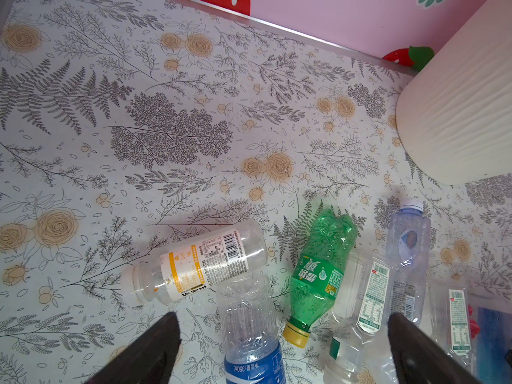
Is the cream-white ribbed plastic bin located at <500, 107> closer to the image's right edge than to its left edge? Yes.
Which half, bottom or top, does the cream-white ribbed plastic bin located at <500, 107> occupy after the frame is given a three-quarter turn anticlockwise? Bottom.
